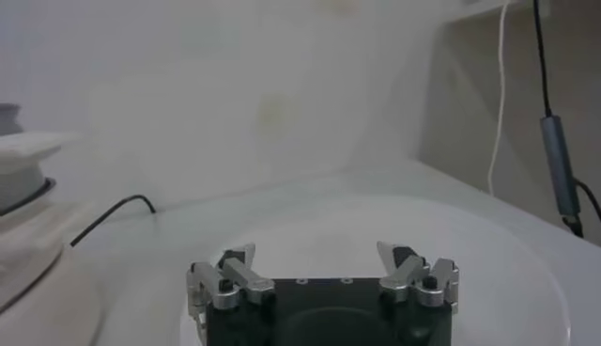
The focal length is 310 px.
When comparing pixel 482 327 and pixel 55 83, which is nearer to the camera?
pixel 482 327

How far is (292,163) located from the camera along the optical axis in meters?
0.60

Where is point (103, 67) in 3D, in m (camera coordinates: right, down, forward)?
(-0.325, -0.177, 0.501)

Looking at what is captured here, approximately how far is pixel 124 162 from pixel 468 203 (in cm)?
55.6

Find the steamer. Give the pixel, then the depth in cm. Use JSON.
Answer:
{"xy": [28, 235], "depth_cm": 20.4}

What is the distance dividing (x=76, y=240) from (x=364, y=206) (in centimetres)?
46.0

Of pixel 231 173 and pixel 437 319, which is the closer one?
pixel 437 319

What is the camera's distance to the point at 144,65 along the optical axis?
0.51m

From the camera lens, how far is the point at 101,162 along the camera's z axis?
53.8 cm

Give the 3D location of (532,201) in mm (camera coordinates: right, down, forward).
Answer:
(532, 58, 717)

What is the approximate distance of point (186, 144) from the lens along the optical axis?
1.821ft

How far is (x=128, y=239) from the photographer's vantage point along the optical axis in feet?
1.61

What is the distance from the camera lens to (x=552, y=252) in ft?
0.98

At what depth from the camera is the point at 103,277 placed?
394mm

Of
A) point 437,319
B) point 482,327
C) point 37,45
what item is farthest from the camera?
point 37,45

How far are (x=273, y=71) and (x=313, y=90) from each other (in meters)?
0.08

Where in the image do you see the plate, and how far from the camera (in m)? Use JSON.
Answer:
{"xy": [526, 272], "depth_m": 0.247}

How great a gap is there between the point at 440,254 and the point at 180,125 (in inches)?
17.92

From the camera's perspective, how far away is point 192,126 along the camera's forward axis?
549mm
